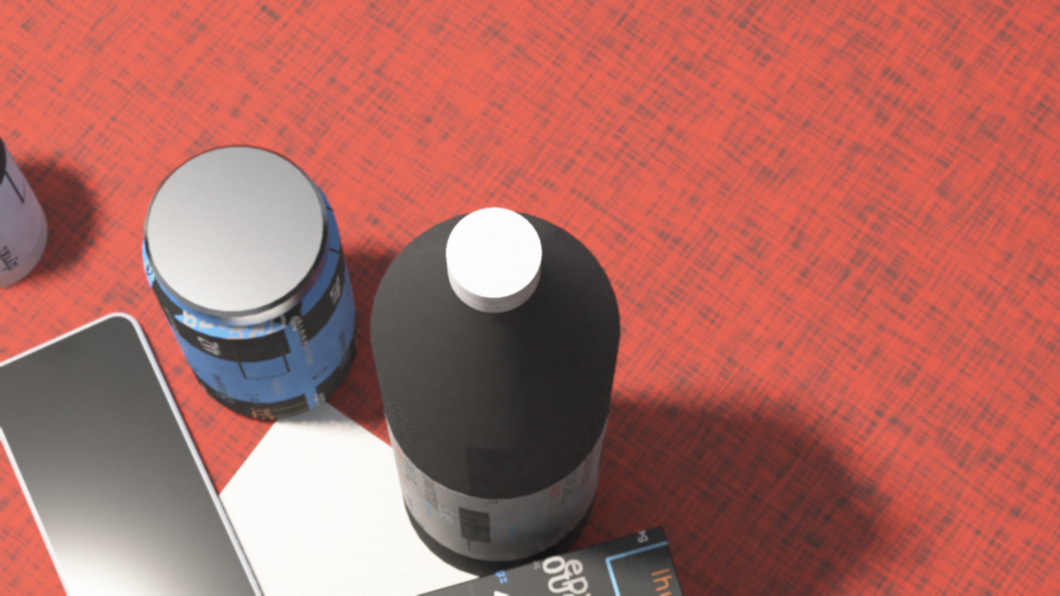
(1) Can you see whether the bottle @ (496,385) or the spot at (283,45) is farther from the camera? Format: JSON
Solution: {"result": "spot at (283,45)"}
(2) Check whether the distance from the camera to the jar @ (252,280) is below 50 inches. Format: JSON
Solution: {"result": true}
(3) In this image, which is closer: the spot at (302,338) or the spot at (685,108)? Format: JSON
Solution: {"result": "spot at (302,338)"}
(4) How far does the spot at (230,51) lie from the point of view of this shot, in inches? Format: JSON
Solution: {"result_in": 41.9}
